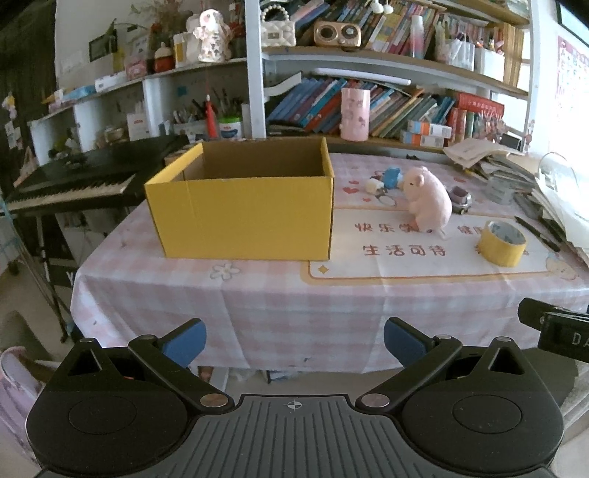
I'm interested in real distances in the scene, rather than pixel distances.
How far does the spot at <442, 324> sit from the spot at <190, 37>?
876 millimetres.
How far does the spot at <445, 57> sit from the spot at <192, 387>?
926 millimetres.
How far does the spot at <138, 105> sit from the spot at <360, 56>?
810 millimetres.
